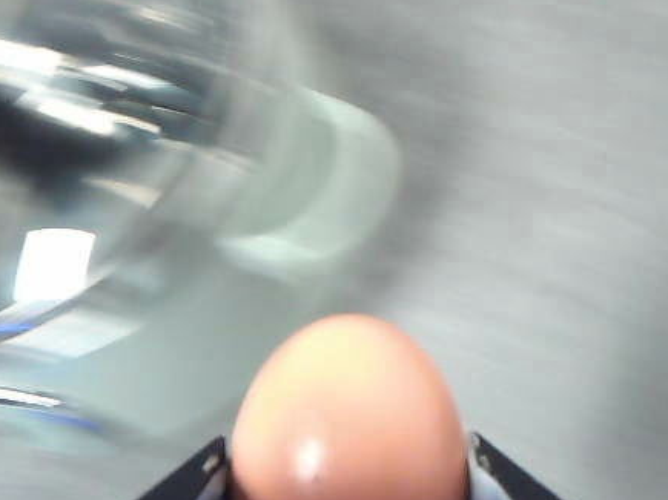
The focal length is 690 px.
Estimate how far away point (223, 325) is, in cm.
26.9
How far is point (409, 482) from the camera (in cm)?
10.6
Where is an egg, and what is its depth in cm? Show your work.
Location: (347, 442)
Endpoints: (232, 476), (467, 476)
Size in the image = 467 - 232 = 235 px
Physical size: about 3.9 cm
Depth = focal length * physical size / size in the image = 690 * 3.9 / 235 = 11.5 cm
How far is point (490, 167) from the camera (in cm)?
38.4
